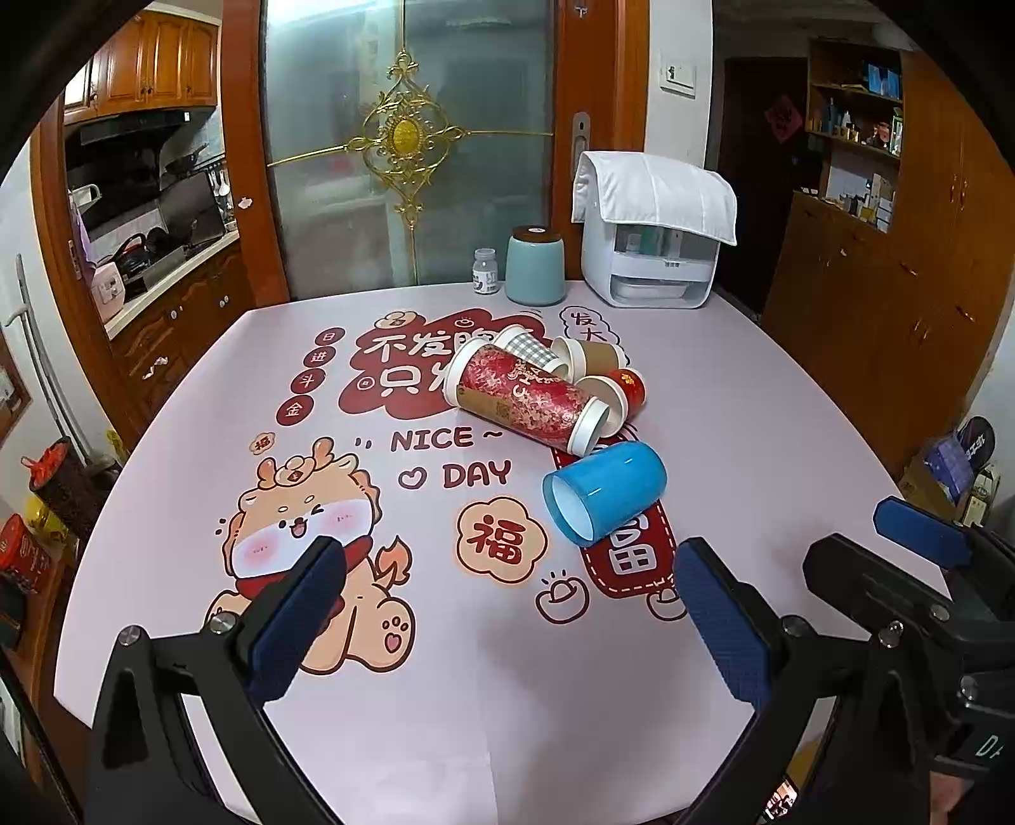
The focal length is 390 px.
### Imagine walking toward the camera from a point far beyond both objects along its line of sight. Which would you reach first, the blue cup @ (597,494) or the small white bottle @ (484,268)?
The small white bottle

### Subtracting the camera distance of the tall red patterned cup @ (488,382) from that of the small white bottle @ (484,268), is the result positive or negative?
Positive

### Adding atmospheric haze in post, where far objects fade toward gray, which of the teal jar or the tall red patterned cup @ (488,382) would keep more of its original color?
The tall red patterned cup

